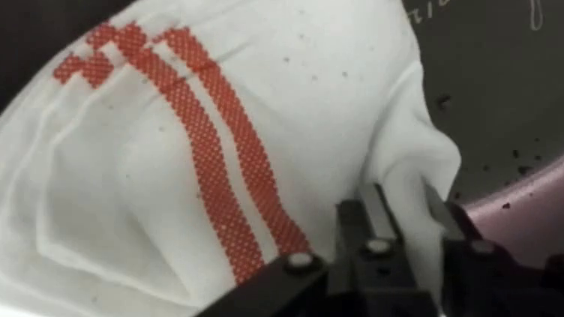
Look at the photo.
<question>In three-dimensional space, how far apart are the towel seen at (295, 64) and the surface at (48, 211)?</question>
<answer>8.2 centimeters.</answer>
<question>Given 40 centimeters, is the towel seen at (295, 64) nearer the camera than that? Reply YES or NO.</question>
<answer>YES.</answer>
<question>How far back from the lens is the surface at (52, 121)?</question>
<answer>15.6 centimeters.</answer>
